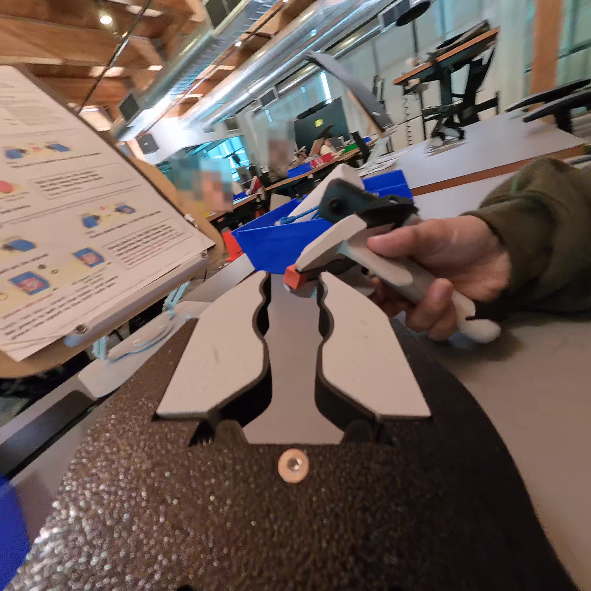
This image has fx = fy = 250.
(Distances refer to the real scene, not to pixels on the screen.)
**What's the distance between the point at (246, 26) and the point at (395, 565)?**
482.5 cm

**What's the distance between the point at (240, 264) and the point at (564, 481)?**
65.5 cm

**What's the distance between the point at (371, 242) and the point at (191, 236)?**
35.4 cm

